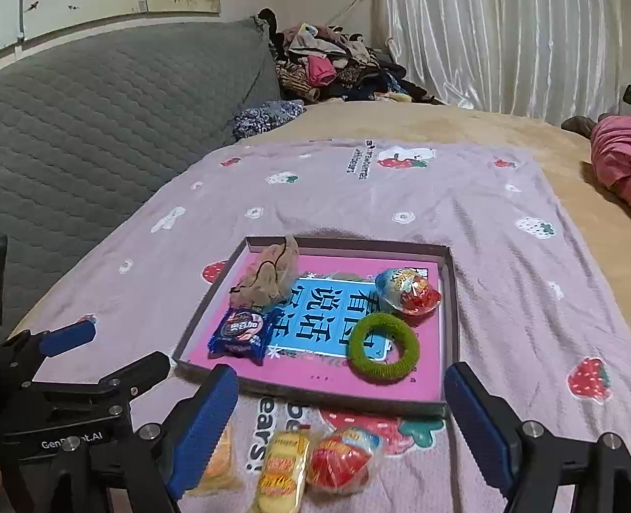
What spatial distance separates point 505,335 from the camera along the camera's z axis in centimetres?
29.0

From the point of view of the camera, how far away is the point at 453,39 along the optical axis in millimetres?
1699

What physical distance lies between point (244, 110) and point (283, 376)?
4.115ft

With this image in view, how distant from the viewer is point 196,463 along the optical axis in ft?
0.237

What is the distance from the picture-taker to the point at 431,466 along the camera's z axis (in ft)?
0.661

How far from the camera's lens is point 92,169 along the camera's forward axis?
24.73 inches

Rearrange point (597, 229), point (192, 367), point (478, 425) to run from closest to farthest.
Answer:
point (478, 425) < point (192, 367) < point (597, 229)

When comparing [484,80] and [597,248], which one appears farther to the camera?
[484,80]

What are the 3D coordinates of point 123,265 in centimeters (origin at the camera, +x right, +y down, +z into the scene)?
(-37.1, 0.9, 50.9)

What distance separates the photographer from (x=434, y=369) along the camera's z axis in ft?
0.911

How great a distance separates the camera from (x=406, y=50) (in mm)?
1898

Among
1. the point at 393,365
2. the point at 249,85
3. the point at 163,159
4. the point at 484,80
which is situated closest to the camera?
the point at 393,365

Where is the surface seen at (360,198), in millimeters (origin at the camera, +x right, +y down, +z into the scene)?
(81, -106, 554)

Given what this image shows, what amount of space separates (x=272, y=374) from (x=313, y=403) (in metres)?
0.058

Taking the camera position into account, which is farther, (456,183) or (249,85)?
(249,85)

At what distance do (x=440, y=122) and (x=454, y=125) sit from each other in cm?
6.4

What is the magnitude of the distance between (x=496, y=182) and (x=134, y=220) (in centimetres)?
81.8

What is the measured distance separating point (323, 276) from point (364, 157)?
42.7 centimetres

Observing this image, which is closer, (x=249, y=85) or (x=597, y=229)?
(x=597, y=229)

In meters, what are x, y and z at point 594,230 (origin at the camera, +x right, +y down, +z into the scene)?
(0.538, -0.067, 0.414)

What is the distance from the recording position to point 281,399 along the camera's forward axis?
287mm

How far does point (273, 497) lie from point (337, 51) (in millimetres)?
2004

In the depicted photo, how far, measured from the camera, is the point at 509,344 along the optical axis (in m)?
0.279
